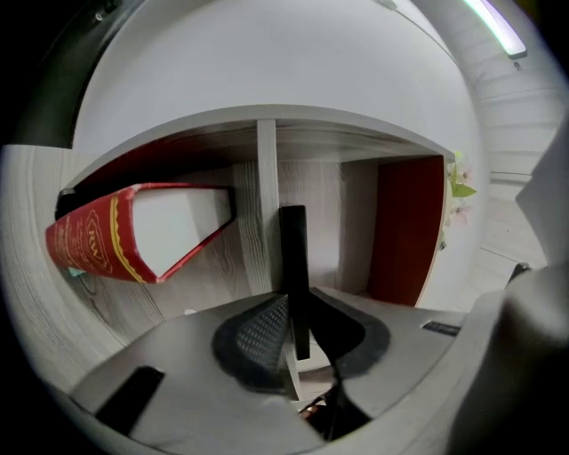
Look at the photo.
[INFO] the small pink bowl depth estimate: No small pink bowl in view.
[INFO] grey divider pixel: (266, 205)
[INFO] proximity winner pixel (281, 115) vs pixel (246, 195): Pixel (281, 115).
